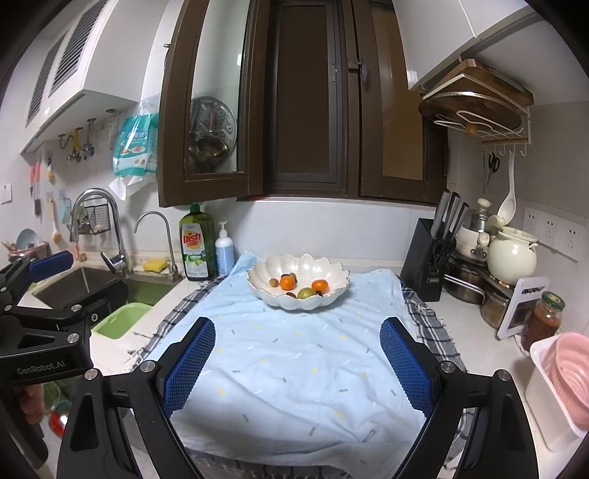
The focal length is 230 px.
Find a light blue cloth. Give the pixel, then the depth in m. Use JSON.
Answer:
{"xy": [294, 353], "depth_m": 0.415}

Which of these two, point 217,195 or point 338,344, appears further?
point 217,195

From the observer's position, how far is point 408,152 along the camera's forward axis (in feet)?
2.31

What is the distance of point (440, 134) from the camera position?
0.65 meters

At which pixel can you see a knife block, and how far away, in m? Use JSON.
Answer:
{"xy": [429, 258], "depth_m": 0.556}

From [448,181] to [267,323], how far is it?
80.6cm

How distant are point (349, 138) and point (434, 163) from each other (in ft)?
1.12

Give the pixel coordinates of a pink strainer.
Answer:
(570, 372)

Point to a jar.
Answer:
(544,320)

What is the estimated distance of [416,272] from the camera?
1.991ft

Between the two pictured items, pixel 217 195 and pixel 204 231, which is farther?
pixel 204 231

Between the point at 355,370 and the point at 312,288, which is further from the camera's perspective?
the point at 312,288

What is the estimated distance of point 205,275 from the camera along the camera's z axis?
702 mm

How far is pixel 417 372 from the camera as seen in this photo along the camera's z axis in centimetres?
7.2

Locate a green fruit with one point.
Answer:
(306, 293)

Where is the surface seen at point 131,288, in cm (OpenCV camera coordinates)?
(-68.4, 14.5, 74.6)

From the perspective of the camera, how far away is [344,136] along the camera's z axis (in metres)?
0.75

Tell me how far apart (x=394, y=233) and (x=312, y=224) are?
0.28 meters

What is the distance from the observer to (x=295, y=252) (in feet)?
2.55

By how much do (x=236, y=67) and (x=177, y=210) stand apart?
56.2 centimetres

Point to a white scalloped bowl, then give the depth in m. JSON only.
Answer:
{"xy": [333, 271], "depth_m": 0.686}

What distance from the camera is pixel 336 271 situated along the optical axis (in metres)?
0.68

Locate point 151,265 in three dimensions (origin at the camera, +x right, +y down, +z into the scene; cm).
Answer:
(-58.7, 4.9, 77.5)
